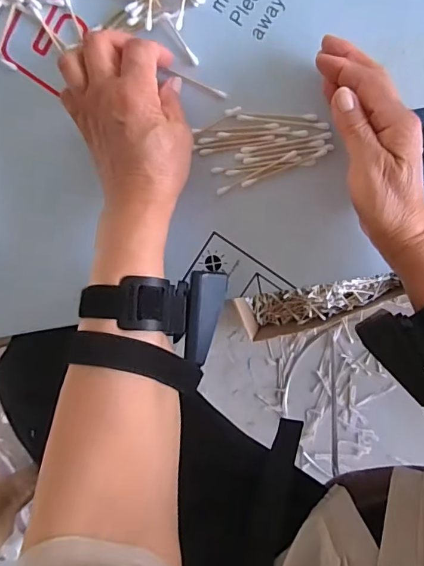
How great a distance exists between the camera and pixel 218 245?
1.271 ft

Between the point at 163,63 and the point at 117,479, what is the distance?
0.287m

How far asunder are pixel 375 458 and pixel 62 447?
0.732 m

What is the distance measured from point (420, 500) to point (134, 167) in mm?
313

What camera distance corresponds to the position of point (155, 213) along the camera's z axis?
1.056ft

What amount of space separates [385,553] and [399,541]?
0.49 inches

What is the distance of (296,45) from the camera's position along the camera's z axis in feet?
1.089

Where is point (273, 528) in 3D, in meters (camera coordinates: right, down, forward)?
(0.053, 0.191, 0.369)

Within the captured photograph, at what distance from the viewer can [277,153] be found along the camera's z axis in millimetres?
351

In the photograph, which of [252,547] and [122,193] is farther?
[252,547]

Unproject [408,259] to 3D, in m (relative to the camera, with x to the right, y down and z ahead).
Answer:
(0.131, -0.016, 0.278)

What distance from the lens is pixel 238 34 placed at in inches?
13.46

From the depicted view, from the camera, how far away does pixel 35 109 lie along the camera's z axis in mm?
458

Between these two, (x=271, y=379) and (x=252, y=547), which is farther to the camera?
(x=271, y=379)

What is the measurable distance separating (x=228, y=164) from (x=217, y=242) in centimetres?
6.6

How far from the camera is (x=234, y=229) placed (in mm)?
379

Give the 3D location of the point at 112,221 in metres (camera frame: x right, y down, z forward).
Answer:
(-0.064, -0.045, 0.328)

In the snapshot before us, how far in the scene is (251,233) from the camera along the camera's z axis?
376 millimetres

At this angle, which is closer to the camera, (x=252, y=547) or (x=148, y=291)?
(x=148, y=291)

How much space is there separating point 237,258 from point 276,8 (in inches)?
7.88

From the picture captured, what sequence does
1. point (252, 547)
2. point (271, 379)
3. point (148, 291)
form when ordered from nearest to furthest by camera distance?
point (148, 291) < point (252, 547) < point (271, 379)

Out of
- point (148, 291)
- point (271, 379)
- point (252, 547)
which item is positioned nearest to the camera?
point (148, 291)

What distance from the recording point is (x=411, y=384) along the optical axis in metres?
0.299
